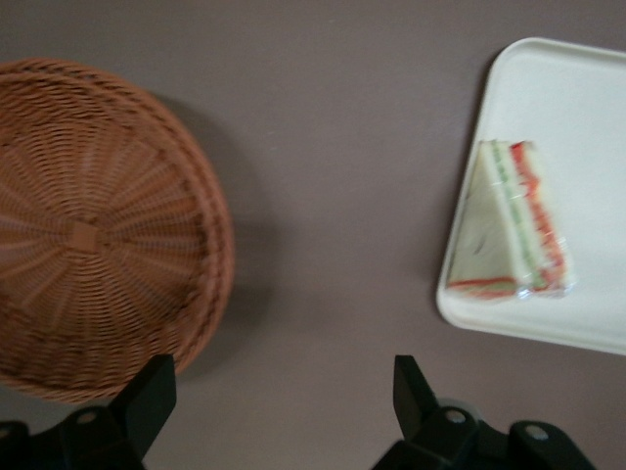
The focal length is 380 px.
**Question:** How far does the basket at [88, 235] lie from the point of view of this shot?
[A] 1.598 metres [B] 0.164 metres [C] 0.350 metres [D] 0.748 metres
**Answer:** [C]

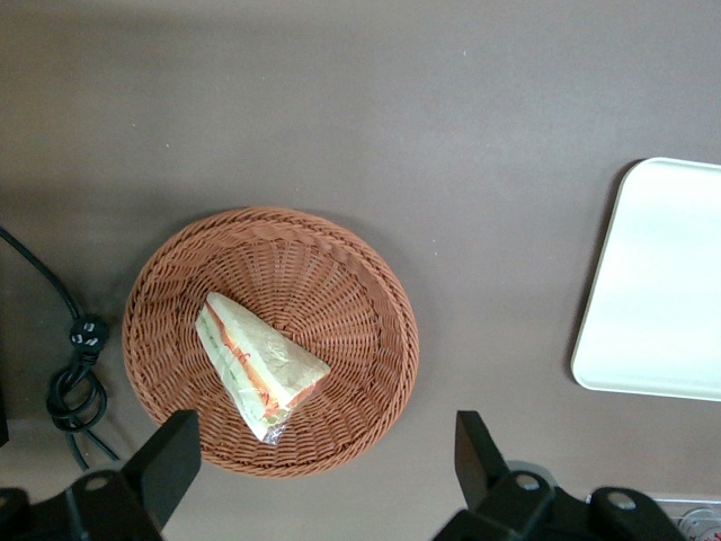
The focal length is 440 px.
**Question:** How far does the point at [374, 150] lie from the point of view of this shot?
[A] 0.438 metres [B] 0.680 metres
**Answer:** [A]

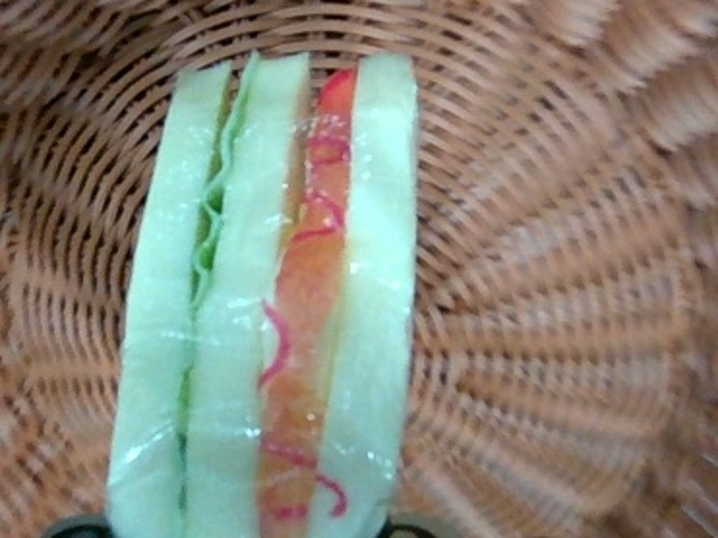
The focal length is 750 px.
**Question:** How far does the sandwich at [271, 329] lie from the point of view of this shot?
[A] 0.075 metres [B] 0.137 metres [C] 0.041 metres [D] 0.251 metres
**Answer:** [B]

